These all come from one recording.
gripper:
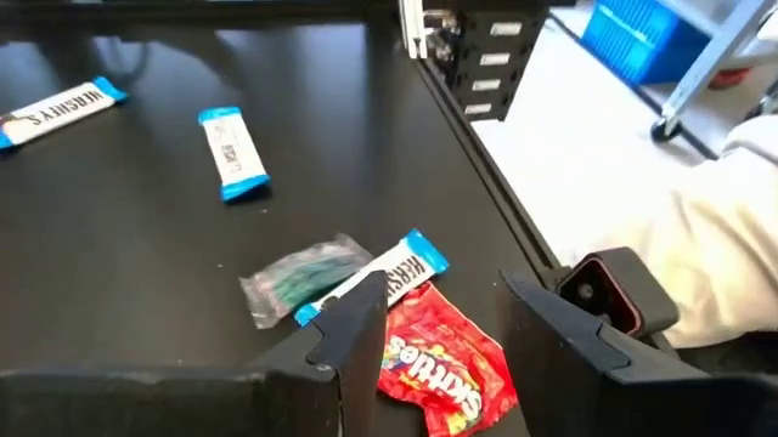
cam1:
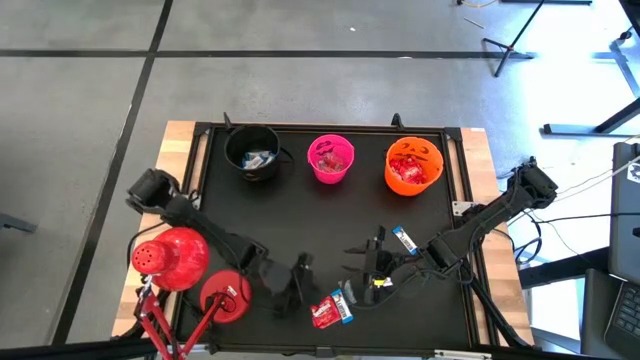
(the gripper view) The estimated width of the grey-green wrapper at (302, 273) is 3 centimeters.
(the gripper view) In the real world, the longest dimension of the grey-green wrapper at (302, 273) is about 7 centimeters.
